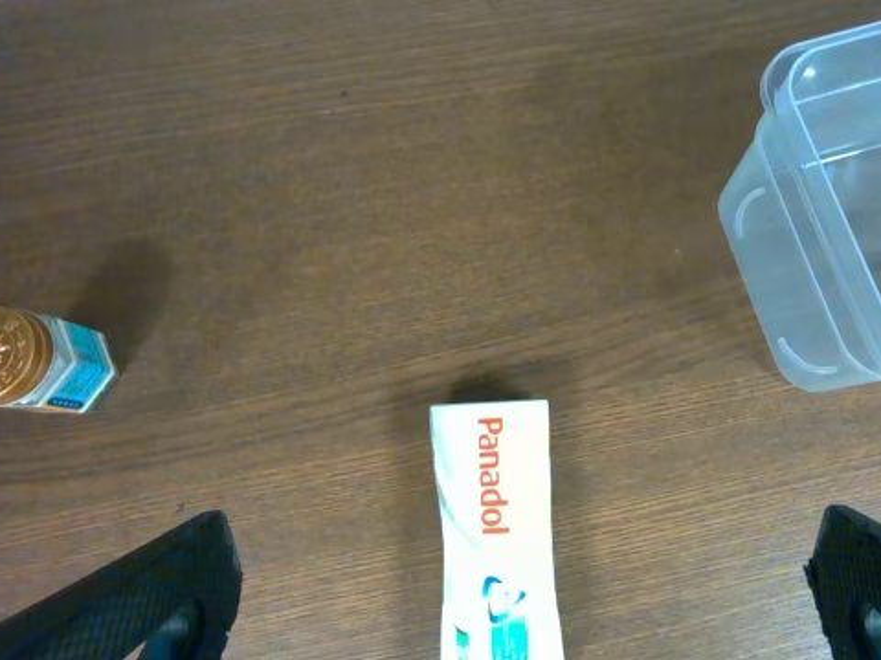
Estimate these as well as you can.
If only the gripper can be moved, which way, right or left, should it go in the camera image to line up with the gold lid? Left.
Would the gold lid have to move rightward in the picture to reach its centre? Yes.
